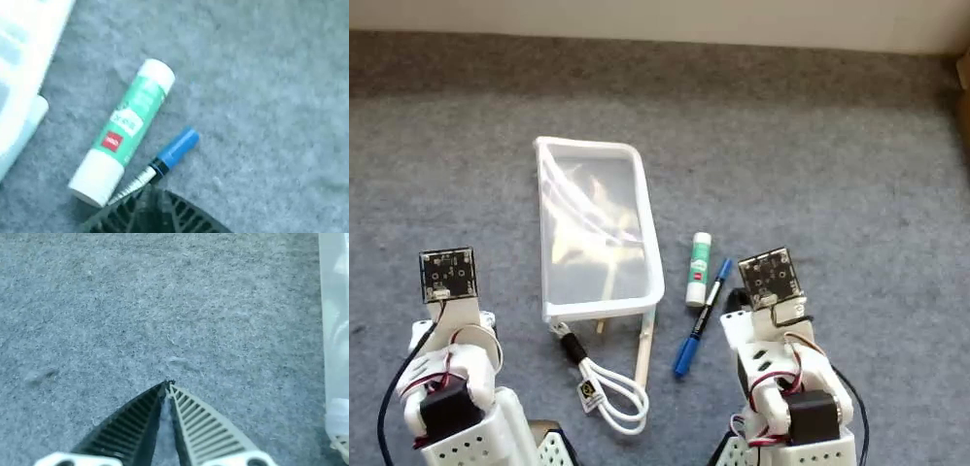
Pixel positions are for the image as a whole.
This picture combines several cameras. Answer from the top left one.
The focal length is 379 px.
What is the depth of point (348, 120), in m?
0.23
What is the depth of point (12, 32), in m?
0.21
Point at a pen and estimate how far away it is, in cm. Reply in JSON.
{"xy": [171, 153], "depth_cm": 19.3}
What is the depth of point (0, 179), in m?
0.18
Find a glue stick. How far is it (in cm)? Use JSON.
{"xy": [124, 132], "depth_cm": 18.4}
